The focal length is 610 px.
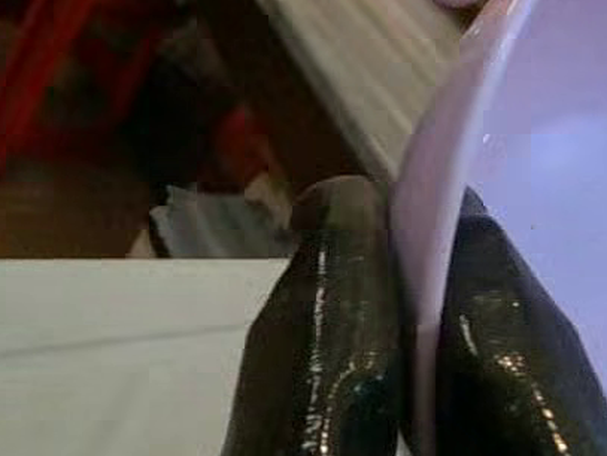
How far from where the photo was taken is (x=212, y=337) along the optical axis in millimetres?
191

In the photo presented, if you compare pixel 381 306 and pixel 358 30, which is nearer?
pixel 381 306

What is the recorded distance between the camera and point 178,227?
93.8cm

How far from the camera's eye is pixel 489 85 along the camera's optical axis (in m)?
0.061

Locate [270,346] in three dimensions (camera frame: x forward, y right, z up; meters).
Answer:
(0.063, -0.003, -0.012)

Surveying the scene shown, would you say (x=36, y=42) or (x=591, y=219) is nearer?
(x=591, y=219)

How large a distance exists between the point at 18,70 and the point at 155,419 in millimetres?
960

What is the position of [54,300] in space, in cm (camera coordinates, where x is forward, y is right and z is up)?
(16.4, -6.5, -1.9)

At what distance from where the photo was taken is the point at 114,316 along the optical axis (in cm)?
17.3

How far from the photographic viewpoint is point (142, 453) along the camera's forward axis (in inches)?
5.95

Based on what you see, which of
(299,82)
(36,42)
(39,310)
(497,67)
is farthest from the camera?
(36,42)

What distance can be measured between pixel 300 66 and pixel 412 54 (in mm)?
230

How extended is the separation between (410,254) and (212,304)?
14.1cm

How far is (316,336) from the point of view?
0.198 ft

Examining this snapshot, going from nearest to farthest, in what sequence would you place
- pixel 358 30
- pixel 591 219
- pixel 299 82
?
pixel 591 219 → pixel 299 82 → pixel 358 30

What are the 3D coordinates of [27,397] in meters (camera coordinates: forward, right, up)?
(0.142, -0.062, -0.038)

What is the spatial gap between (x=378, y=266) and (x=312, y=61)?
37.5 centimetres

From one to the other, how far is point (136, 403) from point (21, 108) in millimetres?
978

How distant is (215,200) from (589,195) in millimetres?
914

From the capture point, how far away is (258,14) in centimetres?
46.5

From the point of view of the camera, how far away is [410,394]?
0.213 feet

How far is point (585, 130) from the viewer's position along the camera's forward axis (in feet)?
0.382

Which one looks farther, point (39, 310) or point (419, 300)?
point (39, 310)
